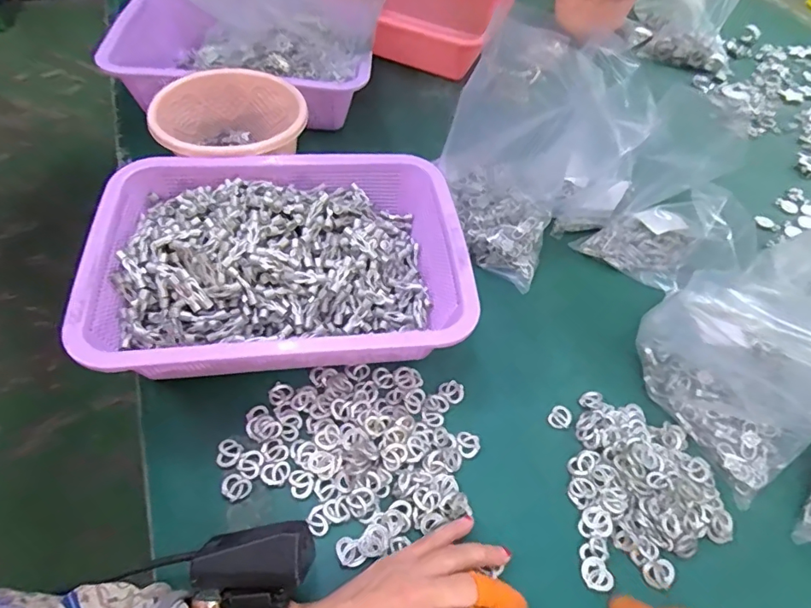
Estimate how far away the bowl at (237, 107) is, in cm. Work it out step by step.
Endpoints: (146, 115), (307, 107)
Actual span ≈ 16.7 cm
Span in pixels = √((307 − 146)² + (115 − 107)²) = 161 px
Focal length ≈ 500 px
Depth = focal length × actual span / span in pixels = 500 × 16.7 / 161 = 51.9 cm
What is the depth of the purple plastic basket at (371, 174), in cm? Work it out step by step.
Endpoints: (65, 308), (479, 297)
Actual span ≈ 36.4 cm
Span in pixels = √((479 − 65)² + (308 − 297)²) = 414 px
Depth = focal length × actual span / span in pixels = 500 × 36.4 / 414 = 44.0 cm
